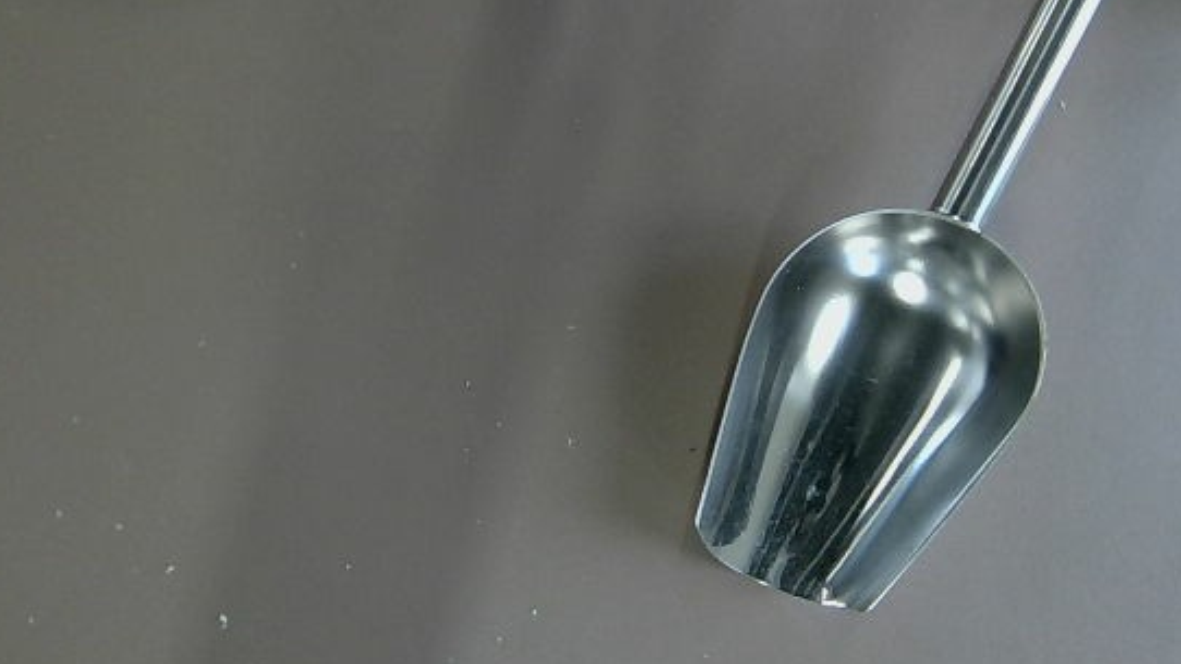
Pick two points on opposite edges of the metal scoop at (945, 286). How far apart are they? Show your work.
Physical span ≈ 7.8 cm
Opposite edges: (848, 220), (1042, 352)
Span in pixels = sqrt((1042 - 848)^2 + (352 - 220)^2) = 235 px
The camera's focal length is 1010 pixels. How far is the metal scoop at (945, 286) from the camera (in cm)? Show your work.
Depth = focal length * physical span / span in pixels = 1010 * 7.8 / 235 = 33.5 cm
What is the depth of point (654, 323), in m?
0.376
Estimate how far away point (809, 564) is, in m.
0.363
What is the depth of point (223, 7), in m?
0.376
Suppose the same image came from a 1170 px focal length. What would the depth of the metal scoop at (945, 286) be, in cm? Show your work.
Depth = focal length * physical span / span in pixels = 1170 * 7.8 / 235 = 38.8 cm
